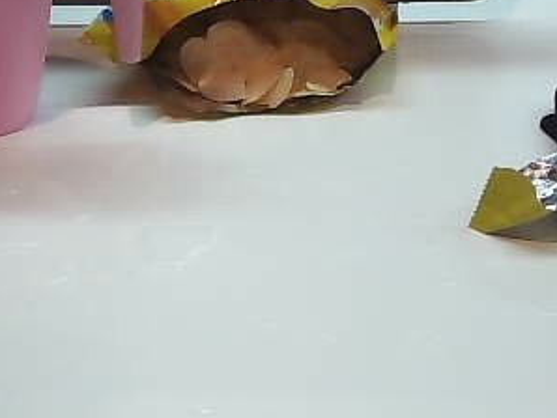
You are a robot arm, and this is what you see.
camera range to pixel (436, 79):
637mm
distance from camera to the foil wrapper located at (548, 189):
427mm
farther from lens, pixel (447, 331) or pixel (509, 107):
pixel (509, 107)
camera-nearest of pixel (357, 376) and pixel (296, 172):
pixel (357, 376)
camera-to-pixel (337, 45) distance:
595mm
